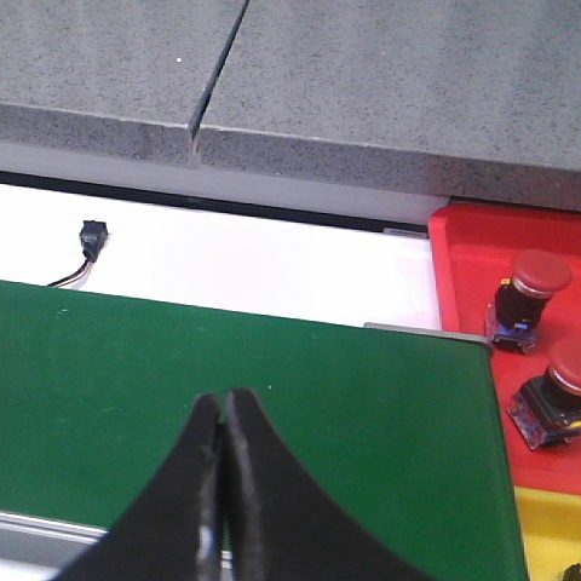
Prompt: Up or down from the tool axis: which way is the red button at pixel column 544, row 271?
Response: To aim directly at the red button at pixel column 544, row 271, the end effector must shift, in its own frame, down.

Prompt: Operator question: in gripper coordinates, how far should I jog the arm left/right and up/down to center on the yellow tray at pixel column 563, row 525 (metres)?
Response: The gripper should go 0.196 metres to the right and 0.188 metres down.

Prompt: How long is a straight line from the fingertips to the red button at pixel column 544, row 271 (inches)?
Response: 14.1 inches in a straight line.

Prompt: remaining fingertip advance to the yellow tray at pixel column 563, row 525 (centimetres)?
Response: Estimated 18.0 centimetres.

